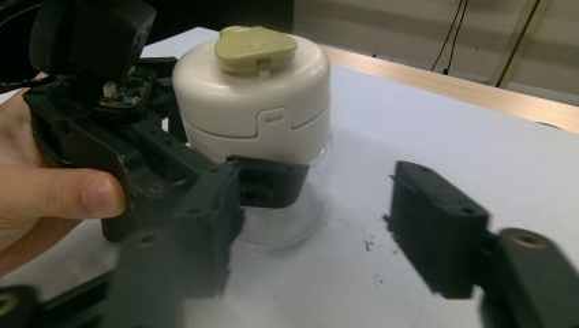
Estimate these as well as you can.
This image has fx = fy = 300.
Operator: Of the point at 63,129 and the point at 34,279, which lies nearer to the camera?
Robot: point at 63,129
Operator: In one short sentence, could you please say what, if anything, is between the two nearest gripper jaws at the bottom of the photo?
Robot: Nothing is held between the two nearest jaws, which are open.
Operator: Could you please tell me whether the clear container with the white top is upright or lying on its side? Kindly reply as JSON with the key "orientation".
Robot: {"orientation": "upright"}
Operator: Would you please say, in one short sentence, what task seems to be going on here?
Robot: Someone seems to be using a hand-held gripper to handle a container on the table.
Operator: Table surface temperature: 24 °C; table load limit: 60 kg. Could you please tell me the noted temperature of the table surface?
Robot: It is 24 °C.
